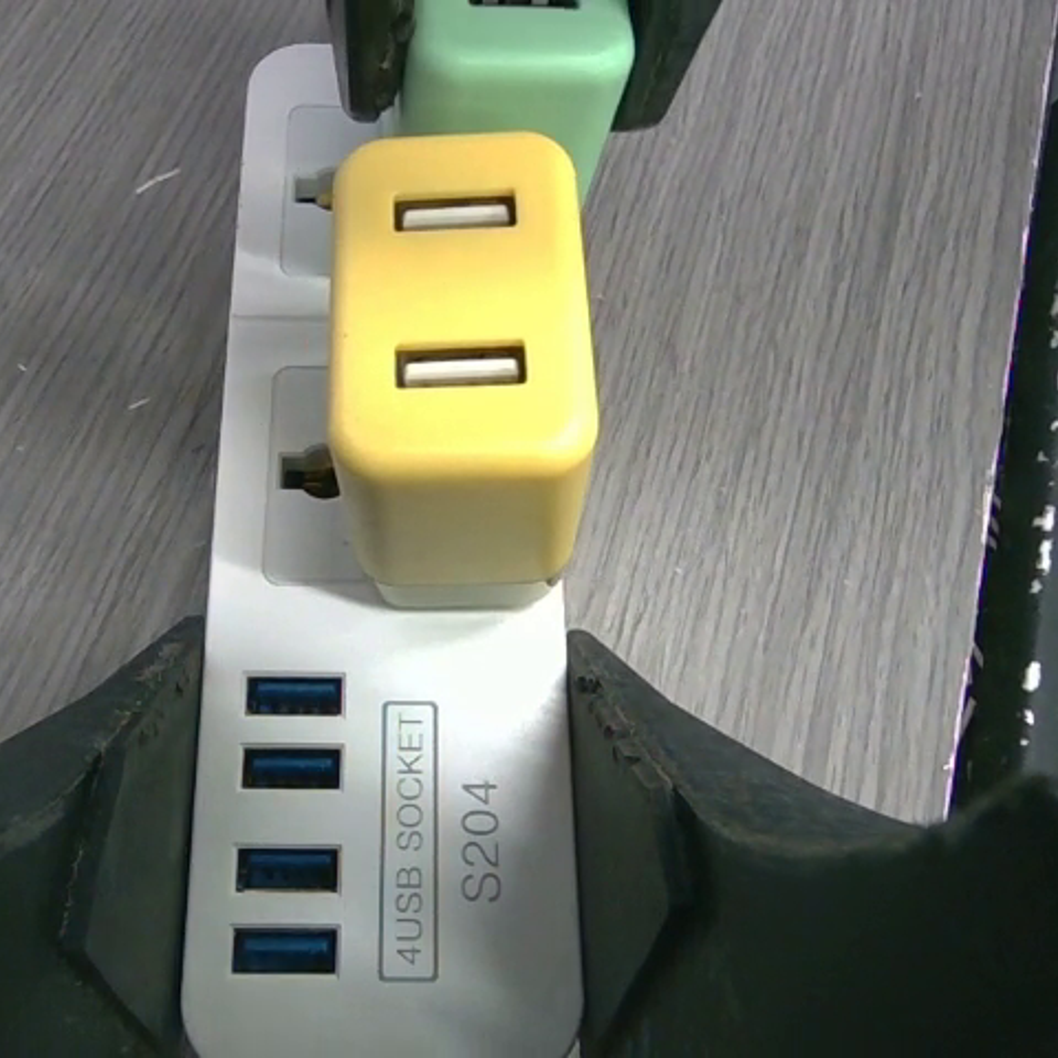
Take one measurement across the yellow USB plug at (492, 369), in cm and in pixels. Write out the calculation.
Real size: about 2.5 cm
Edges: (331, 369), (594, 369)
Size in pixels = 594 - 331 = 263 px
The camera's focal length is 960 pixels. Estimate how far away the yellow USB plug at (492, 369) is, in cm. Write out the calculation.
Distance = focal length * real size / size in pixels = 960 * 2.5 / 263 = 9.1 cm
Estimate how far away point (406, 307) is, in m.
0.092
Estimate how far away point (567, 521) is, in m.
0.098
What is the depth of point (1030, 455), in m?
0.191
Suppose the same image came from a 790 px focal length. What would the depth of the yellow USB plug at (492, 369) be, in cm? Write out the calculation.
Distance = focal length * real size / size in pixels = 790 * 2.5 / 263 = 7.5 cm
